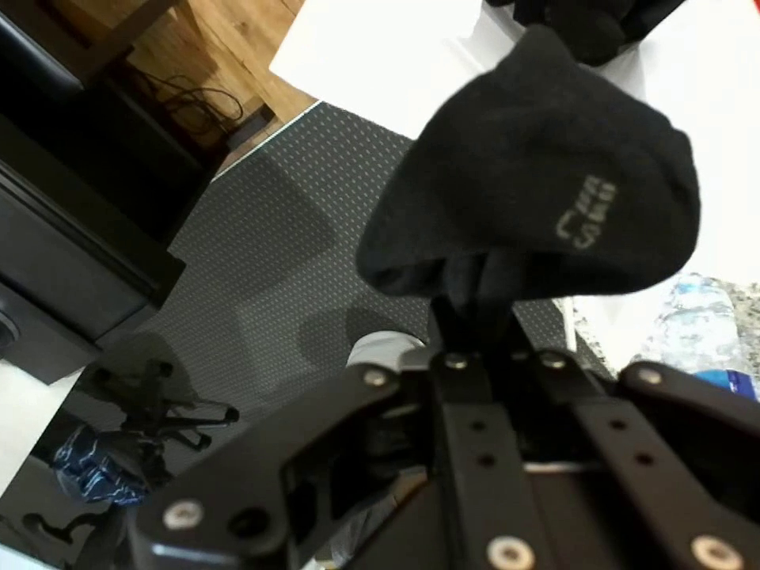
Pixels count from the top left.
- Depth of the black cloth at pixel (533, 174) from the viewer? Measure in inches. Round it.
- Looking through the camera, the black cloth at pixel (533, 174) is about 5 in away.
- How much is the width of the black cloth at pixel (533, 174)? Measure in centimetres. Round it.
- The estimated width of the black cloth at pixel (533, 174) is 6 cm.
